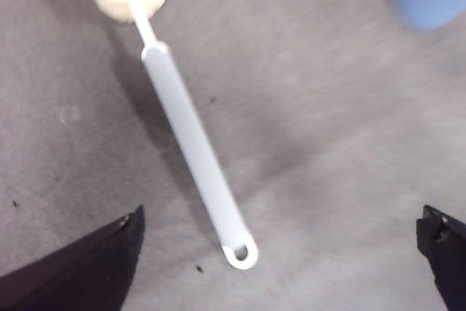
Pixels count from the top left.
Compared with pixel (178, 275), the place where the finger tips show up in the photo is higher.
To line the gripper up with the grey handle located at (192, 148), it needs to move 2 inches to the left.
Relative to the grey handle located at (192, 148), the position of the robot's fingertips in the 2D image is lower.
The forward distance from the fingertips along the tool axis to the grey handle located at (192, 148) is 5 inches.
